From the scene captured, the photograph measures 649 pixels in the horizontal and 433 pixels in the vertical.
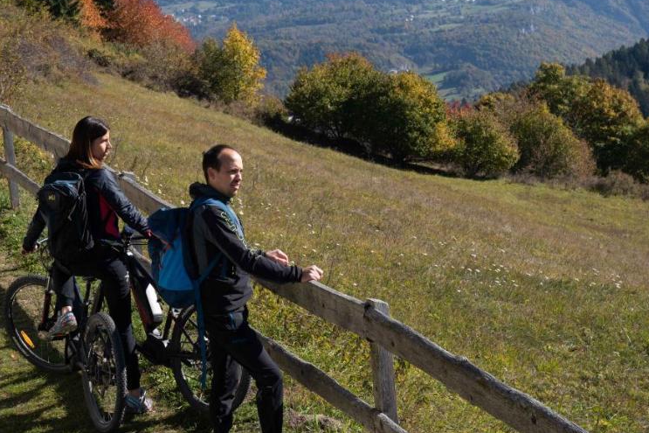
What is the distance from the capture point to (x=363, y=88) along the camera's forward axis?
6120 centimetres

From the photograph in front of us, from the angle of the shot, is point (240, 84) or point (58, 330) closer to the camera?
point (58, 330)

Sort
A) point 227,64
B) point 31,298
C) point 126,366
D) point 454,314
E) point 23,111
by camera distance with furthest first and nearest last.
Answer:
point 227,64
point 23,111
point 454,314
point 31,298
point 126,366

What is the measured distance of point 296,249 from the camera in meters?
12.8

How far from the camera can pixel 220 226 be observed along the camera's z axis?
4.45 metres

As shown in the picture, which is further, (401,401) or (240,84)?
(240,84)

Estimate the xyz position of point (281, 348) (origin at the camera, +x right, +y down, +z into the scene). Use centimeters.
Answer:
(-31, 93, 548)

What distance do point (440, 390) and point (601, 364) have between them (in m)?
4.47

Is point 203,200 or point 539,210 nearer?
point 203,200

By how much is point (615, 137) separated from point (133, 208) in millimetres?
80687

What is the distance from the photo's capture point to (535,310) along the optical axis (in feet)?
45.6

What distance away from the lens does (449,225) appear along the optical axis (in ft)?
80.6

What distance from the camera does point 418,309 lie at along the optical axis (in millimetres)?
12046

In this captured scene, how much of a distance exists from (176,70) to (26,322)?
49.9 m

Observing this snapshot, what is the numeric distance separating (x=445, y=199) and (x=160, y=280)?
3136 cm

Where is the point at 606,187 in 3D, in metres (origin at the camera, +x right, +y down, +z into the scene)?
(19.34, -2.01, 56.29)

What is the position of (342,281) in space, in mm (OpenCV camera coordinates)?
(252, 944, 11475)

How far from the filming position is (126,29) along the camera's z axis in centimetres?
6211

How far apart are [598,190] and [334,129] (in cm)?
1971

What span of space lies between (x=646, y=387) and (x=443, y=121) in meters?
50.9

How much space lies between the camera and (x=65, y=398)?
6.02 metres

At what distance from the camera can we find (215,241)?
4.47 meters

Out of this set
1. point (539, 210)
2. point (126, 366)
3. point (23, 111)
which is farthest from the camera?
point (539, 210)
